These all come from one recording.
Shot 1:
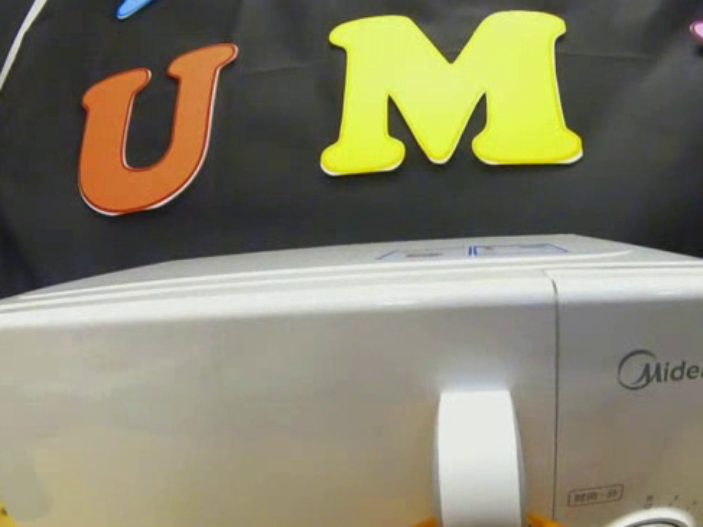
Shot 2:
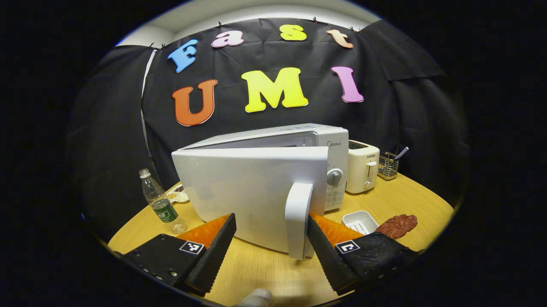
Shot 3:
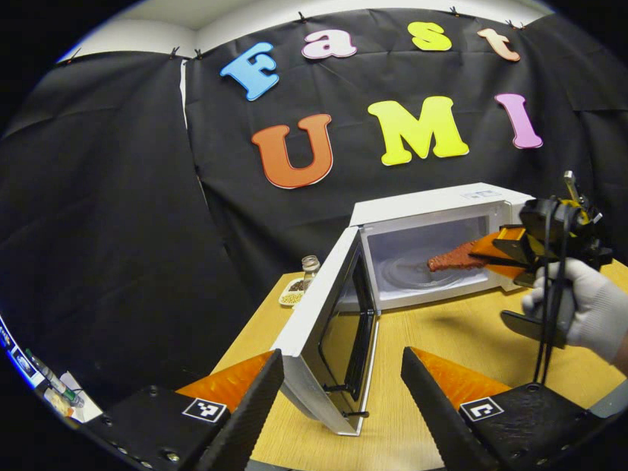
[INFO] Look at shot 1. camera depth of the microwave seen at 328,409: 123 mm
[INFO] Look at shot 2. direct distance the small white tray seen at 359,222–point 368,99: 796 mm
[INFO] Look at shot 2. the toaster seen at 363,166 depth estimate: 337 mm
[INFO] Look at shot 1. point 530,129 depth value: 565 mm
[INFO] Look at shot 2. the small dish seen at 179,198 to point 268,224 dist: 467 mm
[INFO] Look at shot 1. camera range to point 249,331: 127 mm
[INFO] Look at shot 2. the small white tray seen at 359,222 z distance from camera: 242 mm
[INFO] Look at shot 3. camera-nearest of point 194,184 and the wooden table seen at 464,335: The wooden table seen at 464,335
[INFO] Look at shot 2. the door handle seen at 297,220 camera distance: 117 mm
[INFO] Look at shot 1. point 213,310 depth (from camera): 131 mm
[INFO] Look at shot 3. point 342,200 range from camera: 877 mm
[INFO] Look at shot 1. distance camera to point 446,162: 592 mm
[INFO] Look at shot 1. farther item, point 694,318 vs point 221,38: Point 221,38
